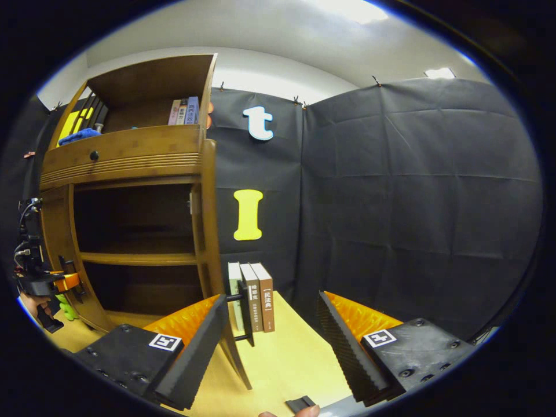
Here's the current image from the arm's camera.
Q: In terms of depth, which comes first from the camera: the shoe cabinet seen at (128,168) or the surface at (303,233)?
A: shoe cabinet seen at (128,168)
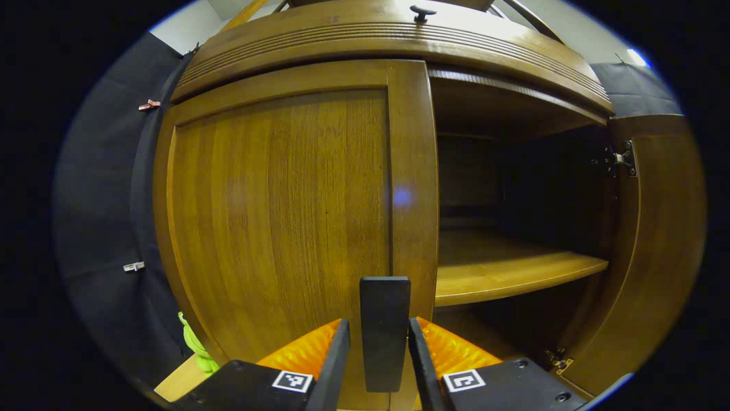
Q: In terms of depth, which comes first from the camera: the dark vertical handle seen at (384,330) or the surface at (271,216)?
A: dark vertical handle seen at (384,330)
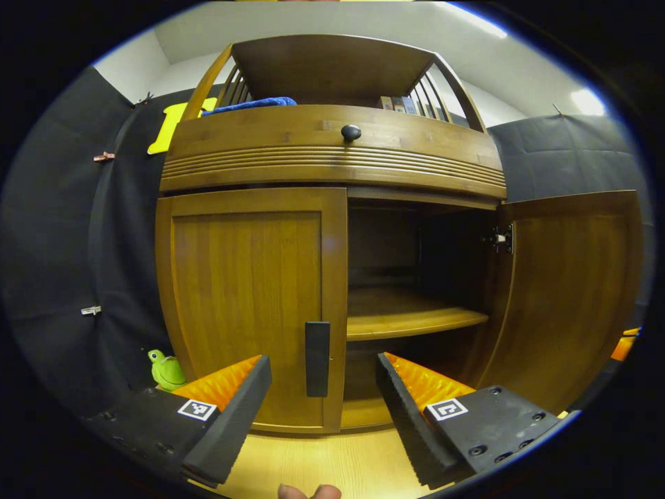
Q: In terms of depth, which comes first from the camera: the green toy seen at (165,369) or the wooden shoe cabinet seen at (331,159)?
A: wooden shoe cabinet
